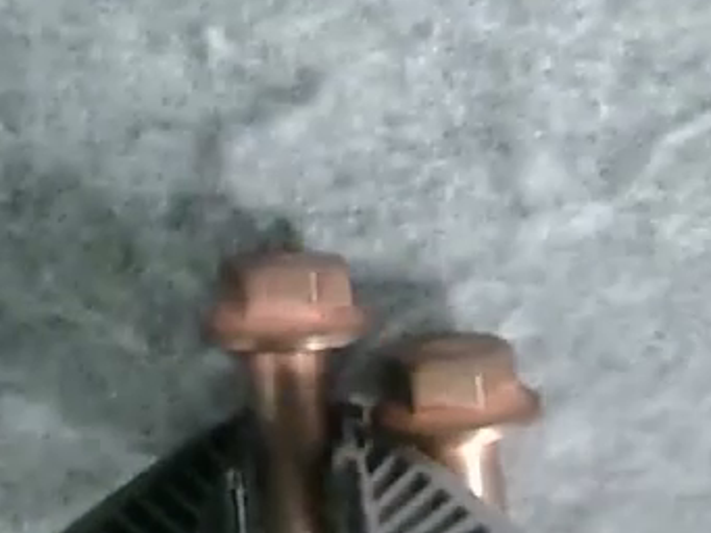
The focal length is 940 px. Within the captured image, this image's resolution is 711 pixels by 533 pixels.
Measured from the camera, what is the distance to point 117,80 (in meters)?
0.107

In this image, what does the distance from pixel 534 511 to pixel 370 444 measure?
24mm

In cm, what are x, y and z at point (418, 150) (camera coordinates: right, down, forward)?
(0.7, -1.3, 11.1)

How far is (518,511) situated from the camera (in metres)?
0.116

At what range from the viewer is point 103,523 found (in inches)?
3.91

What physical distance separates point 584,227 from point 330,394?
36mm

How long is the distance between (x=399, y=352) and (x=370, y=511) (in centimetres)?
2.0

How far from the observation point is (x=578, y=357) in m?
0.115

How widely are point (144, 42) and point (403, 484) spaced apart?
0.188 feet

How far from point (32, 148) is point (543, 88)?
0.195 feet

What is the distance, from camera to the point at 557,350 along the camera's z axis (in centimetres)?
11.5

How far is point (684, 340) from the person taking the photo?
0.381 ft

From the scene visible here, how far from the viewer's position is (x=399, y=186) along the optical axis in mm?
111

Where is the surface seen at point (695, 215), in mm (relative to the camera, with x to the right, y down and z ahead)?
(41, -6, 115)

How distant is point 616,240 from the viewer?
0.375 feet

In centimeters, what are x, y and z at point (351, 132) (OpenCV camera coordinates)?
(-0.1, -1.6, 11.0)

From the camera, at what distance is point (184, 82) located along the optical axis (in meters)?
0.108
